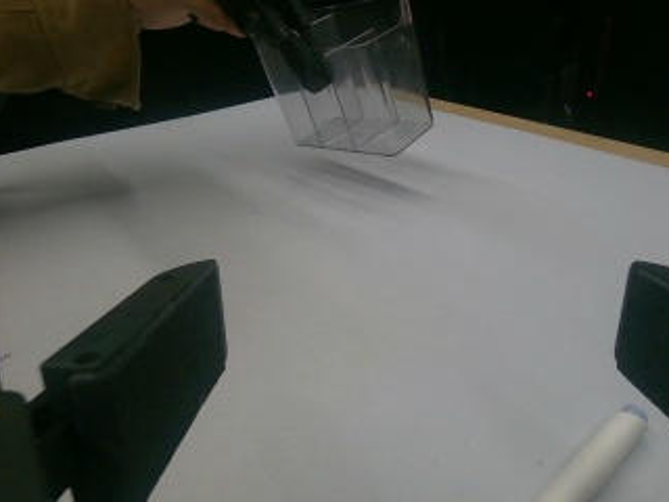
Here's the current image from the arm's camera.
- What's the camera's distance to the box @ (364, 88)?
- 0.356 m.
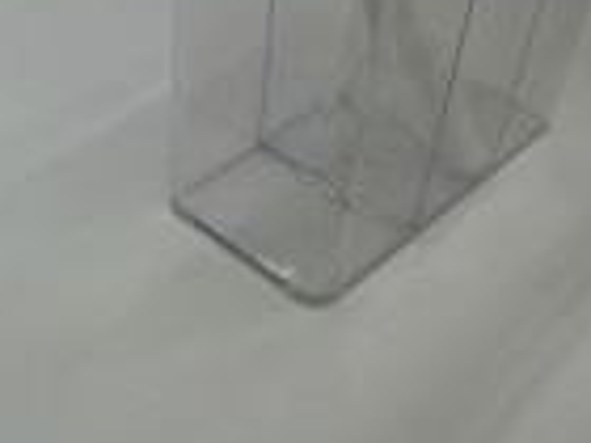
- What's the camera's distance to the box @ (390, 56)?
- 0.205 m.
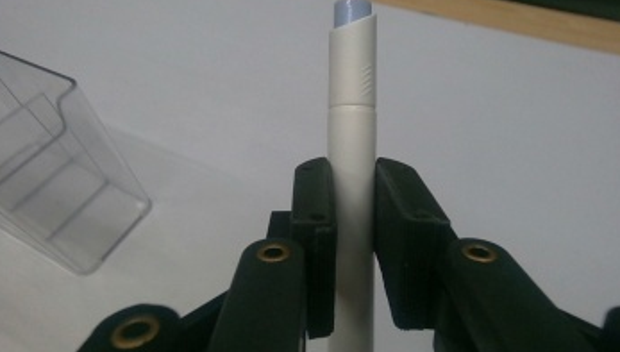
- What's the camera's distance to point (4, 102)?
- 0.222 m.
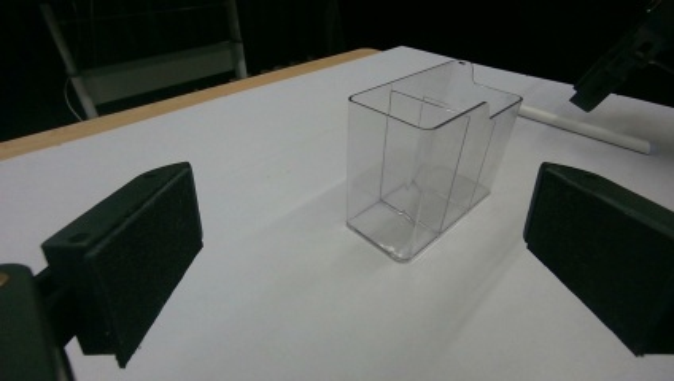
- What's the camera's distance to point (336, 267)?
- 0.237 m.
